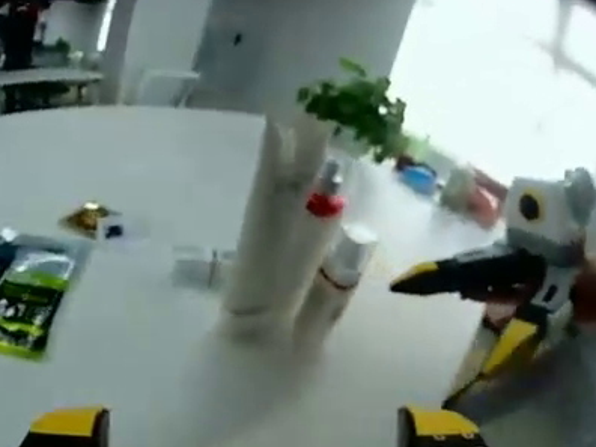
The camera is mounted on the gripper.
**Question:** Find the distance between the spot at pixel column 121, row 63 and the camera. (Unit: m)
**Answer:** 2.200 metres

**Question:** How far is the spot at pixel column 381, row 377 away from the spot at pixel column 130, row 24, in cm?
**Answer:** 293.5 centimetres

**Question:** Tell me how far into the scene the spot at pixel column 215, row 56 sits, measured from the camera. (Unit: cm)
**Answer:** 325.8 centimetres

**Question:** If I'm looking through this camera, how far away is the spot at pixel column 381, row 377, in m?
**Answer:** 0.278 metres

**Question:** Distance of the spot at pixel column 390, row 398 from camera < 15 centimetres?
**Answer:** no

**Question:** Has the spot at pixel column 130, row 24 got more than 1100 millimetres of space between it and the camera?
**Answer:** yes

